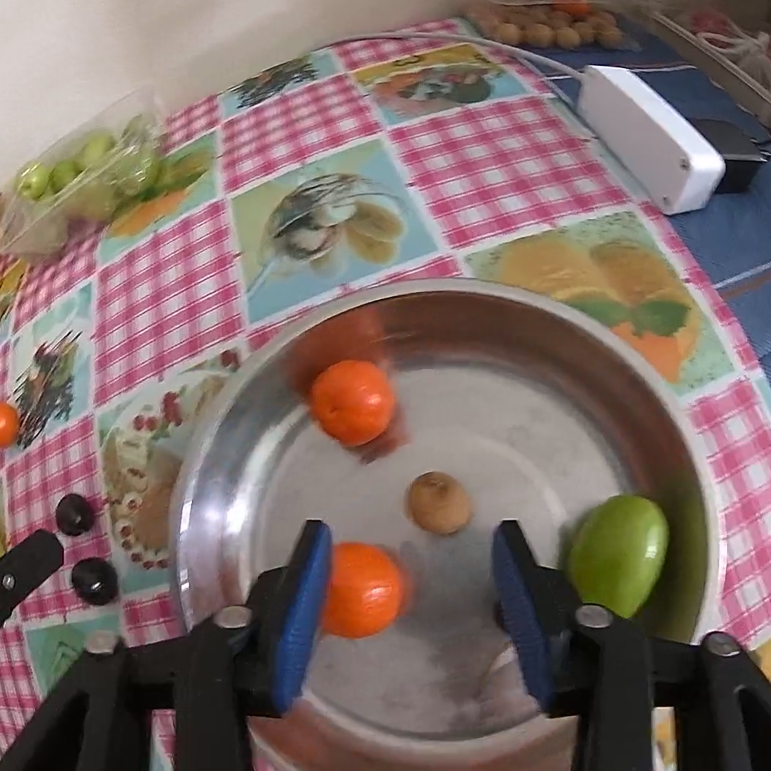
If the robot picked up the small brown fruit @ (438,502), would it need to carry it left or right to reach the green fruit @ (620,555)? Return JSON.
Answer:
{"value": "right"}
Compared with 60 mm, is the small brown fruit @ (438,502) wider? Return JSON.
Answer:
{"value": false}
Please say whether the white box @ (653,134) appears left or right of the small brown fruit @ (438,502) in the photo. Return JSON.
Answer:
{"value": "right"}
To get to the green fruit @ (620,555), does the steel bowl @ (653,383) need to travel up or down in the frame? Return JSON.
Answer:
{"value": "down"}
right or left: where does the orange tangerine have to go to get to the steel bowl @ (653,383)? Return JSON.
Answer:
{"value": "right"}
